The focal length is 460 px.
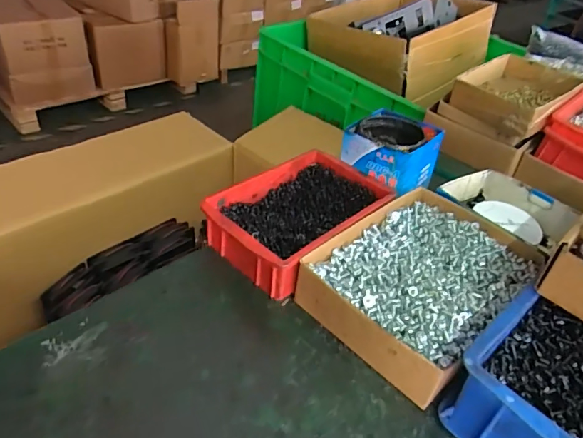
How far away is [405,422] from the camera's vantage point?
383mm

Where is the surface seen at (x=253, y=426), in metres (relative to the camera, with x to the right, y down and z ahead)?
(-0.030, 0.163, 0.363)

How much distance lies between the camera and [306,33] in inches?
43.54

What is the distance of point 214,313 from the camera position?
0.453 meters

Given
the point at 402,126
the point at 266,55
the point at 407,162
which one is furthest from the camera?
the point at 266,55

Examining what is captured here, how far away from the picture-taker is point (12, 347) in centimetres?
39.9

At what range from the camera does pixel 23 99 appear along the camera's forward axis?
2157 millimetres

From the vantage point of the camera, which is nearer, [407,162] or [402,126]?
[407,162]

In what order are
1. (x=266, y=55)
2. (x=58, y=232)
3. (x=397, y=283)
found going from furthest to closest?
(x=266, y=55) → (x=58, y=232) → (x=397, y=283)

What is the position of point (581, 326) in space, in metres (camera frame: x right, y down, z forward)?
(0.248, 0.092, 0.397)

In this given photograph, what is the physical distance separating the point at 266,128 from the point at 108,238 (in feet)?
1.303

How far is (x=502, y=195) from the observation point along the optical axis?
25.05 inches

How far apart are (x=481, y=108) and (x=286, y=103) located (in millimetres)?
471

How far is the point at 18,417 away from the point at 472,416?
0.350m

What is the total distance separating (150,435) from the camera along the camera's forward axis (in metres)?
0.351

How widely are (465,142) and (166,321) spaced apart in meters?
0.556

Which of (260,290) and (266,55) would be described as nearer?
(260,290)

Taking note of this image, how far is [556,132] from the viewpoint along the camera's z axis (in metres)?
0.683

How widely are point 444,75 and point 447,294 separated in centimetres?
84.3

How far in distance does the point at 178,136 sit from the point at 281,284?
0.613 m

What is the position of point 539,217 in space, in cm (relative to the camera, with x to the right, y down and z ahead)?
(32.8, -0.1, 61.1)

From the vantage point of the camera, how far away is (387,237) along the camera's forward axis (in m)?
0.508
